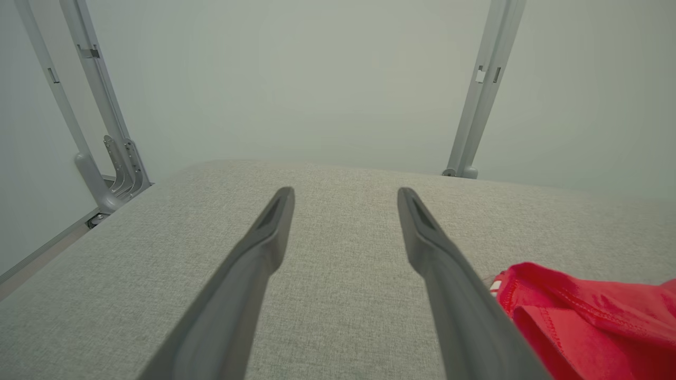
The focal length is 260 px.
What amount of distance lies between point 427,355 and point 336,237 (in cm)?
13.0

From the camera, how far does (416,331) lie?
0.19m

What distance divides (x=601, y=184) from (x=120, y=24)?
4.384 feet

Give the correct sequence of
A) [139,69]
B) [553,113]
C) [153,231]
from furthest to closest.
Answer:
[139,69] → [553,113] → [153,231]

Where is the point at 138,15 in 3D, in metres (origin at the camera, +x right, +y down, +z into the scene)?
(-0.489, -0.403, 0.603)

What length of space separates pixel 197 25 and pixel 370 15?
0.41 meters

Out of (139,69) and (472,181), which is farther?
(139,69)

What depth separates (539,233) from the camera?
28.5cm

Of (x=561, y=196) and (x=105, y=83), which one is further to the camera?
(x=105, y=83)

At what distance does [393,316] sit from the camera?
0.20 meters

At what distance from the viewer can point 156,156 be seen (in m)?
0.81

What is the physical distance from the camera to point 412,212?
3.53 inches

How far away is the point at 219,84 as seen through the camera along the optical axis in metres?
0.67

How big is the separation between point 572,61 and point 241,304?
2.585 feet

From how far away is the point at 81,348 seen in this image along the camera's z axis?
0.562ft

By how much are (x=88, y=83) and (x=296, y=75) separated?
2.000 ft

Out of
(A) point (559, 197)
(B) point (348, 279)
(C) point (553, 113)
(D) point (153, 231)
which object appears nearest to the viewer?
(B) point (348, 279)

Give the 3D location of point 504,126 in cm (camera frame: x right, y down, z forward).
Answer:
(41.8, -13.7, 64.6)

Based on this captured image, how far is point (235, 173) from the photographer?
39.6cm

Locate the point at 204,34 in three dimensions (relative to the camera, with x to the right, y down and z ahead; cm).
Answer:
(-32.5, -35.2, 61.0)

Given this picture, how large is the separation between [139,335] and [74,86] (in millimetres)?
820

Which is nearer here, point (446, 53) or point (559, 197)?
point (559, 197)

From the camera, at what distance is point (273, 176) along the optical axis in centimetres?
38.8
